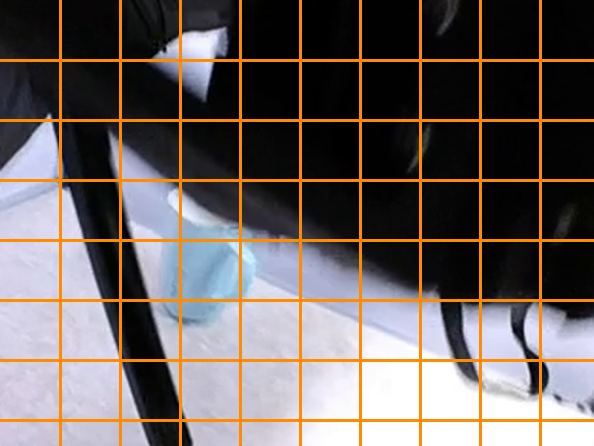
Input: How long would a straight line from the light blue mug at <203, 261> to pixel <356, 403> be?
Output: 187 mm.
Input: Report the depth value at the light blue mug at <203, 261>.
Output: 585 mm.
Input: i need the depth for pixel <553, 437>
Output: 605 mm.
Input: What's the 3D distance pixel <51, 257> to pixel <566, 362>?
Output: 593 mm.
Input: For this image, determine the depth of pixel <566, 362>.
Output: 739 mm.
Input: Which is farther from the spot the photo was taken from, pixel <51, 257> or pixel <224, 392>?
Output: Pixel <51, 257>.
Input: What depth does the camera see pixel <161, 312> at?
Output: 631 mm.
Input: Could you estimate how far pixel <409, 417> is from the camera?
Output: 584 mm.
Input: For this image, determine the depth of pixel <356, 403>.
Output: 584 mm.
